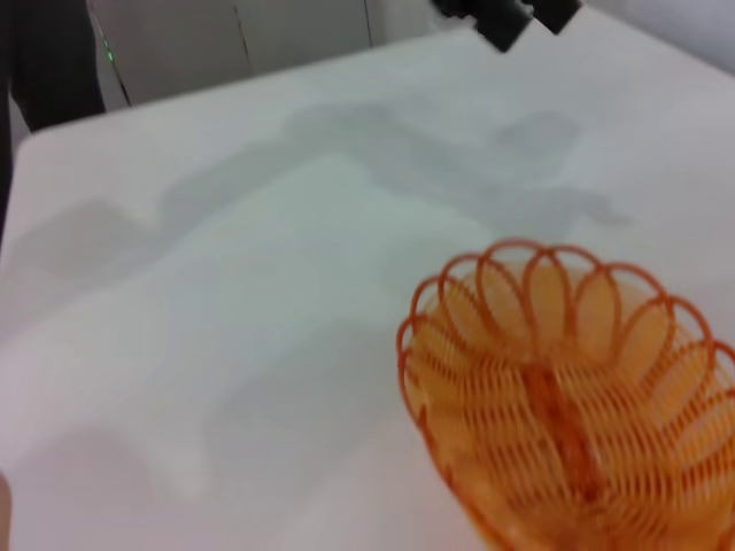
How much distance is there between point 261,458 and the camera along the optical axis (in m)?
0.350

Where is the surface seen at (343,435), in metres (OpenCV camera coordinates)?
(-0.016, 0.081, 0.356)

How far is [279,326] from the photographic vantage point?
0.425 metres

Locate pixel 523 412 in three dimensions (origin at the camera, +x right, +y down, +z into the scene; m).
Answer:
(0.070, 0.064, 0.330)

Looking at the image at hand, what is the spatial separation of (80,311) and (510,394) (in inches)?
11.20

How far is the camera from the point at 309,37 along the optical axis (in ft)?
6.544

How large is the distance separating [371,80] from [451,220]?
257 millimetres

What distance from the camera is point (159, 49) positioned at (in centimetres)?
189.7

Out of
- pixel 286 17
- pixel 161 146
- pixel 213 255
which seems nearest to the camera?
pixel 213 255

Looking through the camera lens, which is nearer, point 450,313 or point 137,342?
point 450,313

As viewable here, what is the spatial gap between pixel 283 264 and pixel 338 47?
1705 mm

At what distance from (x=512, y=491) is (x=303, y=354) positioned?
0.152m

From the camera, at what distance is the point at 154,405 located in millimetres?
385

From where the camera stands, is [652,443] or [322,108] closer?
[652,443]

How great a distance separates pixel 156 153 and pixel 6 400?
28.0 centimetres

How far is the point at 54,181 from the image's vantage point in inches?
23.30

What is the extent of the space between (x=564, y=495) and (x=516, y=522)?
0.033m

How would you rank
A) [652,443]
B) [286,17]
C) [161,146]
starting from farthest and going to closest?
[286,17], [161,146], [652,443]

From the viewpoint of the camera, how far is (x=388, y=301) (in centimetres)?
43.2

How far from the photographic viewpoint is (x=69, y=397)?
397 mm

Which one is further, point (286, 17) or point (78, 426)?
point (286, 17)

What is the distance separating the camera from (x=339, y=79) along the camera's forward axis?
0.698 metres

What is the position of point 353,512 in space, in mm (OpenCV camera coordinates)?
(-10, 108, 321)
